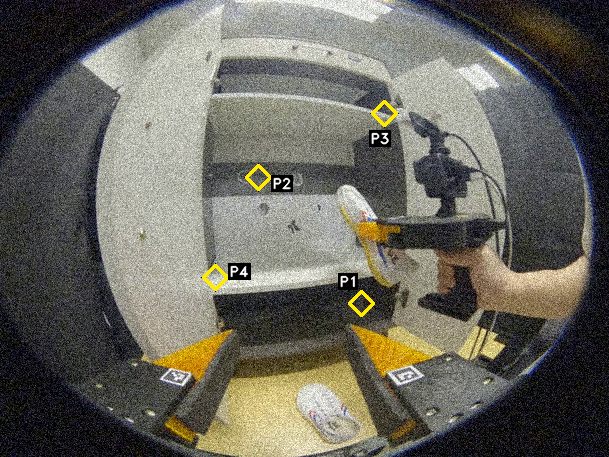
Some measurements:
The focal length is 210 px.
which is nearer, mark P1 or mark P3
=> mark P3
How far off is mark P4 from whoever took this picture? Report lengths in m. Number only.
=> 0.418
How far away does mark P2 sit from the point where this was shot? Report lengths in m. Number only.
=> 0.636
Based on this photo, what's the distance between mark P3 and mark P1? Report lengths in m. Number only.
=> 0.709
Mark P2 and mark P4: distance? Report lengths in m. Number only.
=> 0.389
